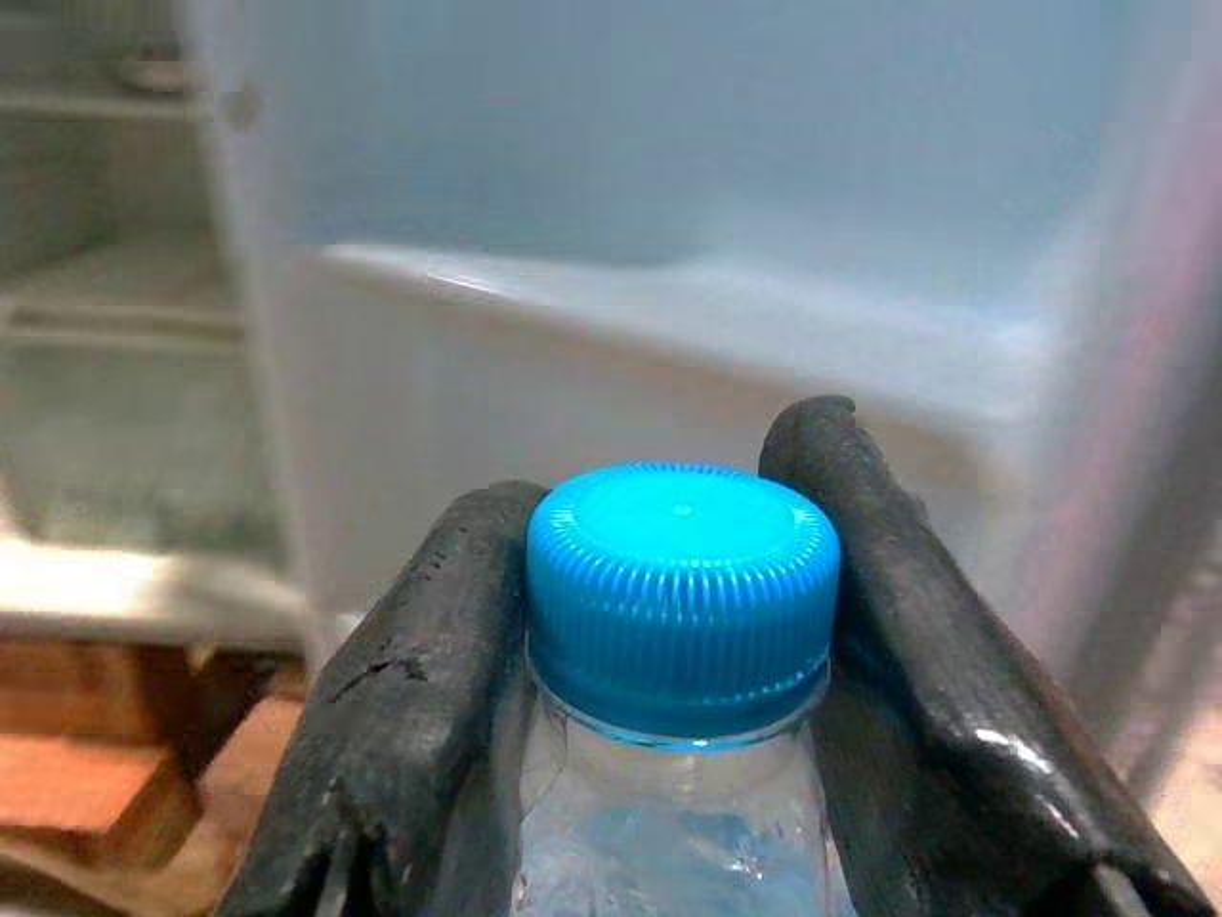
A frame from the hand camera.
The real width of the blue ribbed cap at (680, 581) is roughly 2.8 centimeters.
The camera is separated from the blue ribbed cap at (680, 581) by 6.4 centimeters.
